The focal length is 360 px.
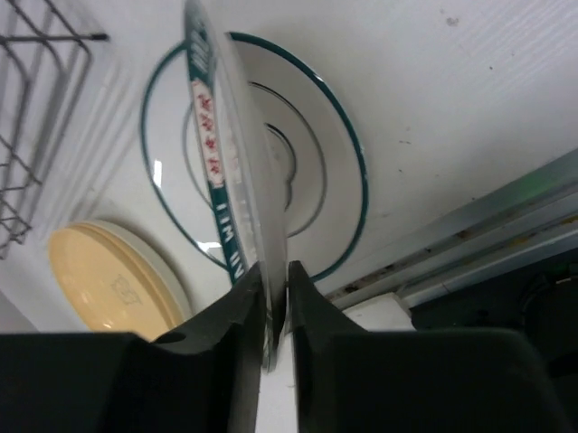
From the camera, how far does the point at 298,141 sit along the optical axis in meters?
0.235

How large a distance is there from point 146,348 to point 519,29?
7.65 inches

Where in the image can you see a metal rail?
[478, 252]

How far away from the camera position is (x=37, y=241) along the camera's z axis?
48.4cm

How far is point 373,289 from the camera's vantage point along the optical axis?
0.269 m

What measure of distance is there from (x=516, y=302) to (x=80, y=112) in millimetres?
370

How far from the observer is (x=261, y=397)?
38.5cm

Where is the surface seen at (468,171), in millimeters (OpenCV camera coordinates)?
(98, -25, 196)

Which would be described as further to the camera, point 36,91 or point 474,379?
point 36,91

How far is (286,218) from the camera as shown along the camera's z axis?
0.268 meters

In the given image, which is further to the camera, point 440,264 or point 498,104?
point 440,264

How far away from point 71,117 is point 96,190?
73 millimetres

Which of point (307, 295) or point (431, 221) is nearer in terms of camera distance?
point (307, 295)

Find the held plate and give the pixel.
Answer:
(216,153)

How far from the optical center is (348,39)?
0.636ft

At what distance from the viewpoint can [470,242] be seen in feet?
0.713

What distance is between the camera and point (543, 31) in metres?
0.156

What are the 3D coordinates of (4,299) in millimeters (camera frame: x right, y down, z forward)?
(-522, 152, 660)

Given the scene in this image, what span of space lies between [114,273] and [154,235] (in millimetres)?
92
